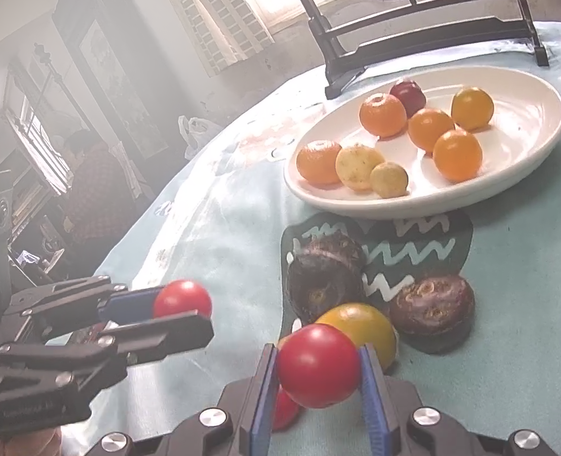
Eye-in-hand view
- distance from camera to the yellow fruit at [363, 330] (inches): 5
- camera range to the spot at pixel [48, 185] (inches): 133
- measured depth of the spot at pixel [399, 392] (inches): 3
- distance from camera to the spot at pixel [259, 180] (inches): 16
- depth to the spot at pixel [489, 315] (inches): 5
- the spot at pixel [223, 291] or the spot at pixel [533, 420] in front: spot at pixel [533, 420]
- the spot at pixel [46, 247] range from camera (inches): 126
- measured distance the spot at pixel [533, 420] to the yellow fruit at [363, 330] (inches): 3
